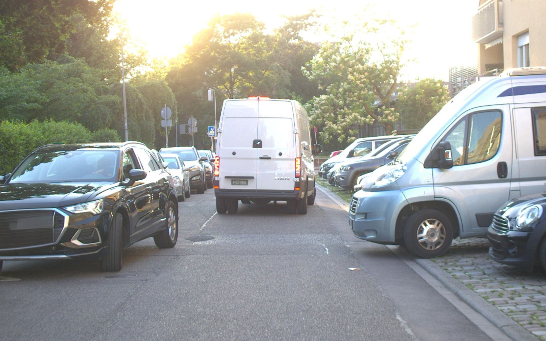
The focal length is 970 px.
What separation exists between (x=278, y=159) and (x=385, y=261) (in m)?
8.45

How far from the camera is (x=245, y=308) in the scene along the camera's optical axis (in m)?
8.86

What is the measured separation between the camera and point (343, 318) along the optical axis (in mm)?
8366

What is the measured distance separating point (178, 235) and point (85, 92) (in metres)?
33.0

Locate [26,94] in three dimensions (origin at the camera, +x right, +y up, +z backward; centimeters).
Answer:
(-973, 288, -3877)

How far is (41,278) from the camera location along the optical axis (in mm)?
11191

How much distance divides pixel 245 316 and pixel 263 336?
82 cm

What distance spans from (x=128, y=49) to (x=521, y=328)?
73.0 metres

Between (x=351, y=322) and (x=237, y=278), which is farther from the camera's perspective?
(x=237, y=278)

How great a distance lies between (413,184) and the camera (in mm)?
13025

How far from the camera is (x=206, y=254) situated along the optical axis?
43.8 feet

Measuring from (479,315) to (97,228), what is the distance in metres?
4.64

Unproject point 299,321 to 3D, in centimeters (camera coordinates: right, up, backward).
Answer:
(24, -131, -835)

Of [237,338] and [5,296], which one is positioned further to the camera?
[5,296]

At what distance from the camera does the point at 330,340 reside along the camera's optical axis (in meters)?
7.59

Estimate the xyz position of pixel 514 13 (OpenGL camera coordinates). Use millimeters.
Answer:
(9082, 5710, -36406)

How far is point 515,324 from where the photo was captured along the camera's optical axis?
26.6 ft

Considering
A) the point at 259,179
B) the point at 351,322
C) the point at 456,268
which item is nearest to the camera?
the point at 351,322

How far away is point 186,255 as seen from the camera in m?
13.3

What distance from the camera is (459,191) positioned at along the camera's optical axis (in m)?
13.0

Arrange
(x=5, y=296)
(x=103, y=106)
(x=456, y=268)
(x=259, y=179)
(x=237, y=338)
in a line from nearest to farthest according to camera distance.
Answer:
(x=237, y=338), (x=5, y=296), (x=456, y=268), (x=259, y=179), (x=103, y=106)

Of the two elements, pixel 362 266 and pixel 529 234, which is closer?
pixel 529 234

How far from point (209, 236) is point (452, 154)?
16.9 ft
